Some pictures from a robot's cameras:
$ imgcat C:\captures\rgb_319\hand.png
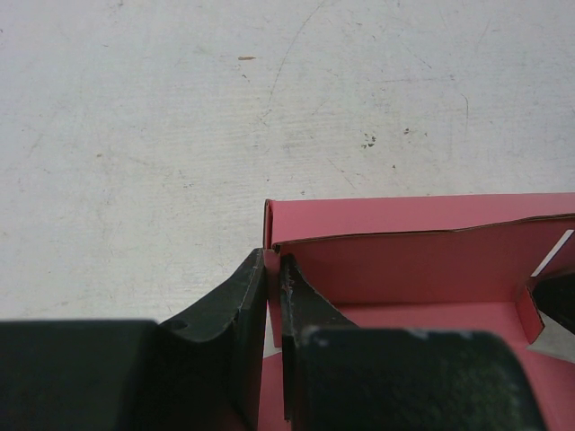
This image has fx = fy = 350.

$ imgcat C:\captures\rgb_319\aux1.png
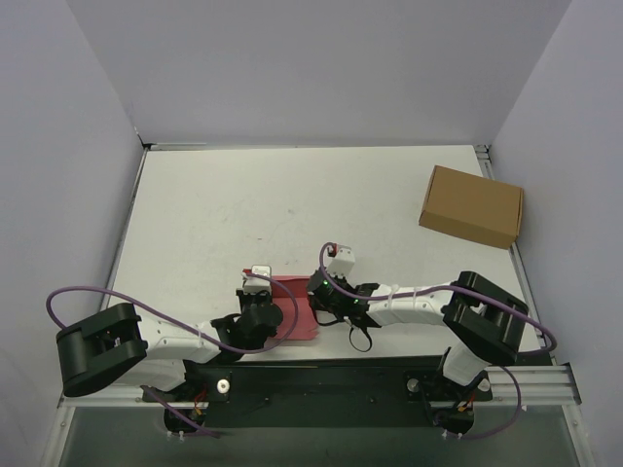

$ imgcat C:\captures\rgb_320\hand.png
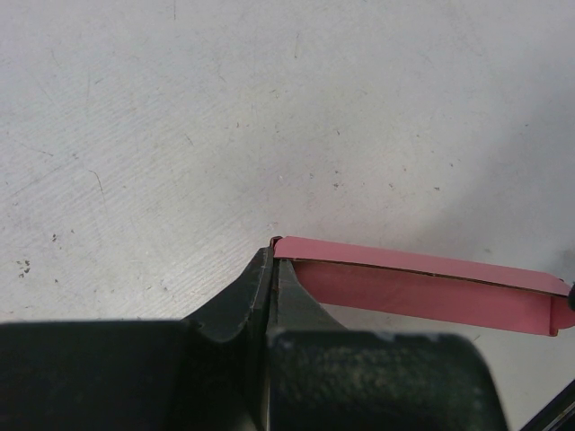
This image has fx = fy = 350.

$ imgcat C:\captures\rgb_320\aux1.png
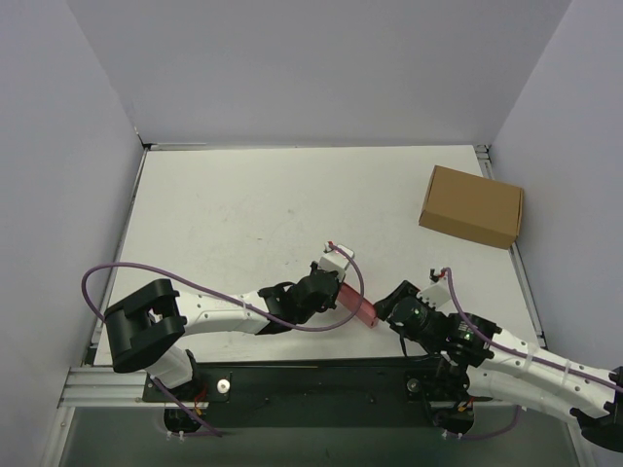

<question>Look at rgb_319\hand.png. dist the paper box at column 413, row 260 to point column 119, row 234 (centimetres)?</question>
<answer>16.3</answer>
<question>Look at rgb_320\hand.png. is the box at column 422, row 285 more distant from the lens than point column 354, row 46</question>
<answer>nope</answer>
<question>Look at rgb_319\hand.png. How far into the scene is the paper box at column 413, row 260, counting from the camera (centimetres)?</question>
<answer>14.2</answer>
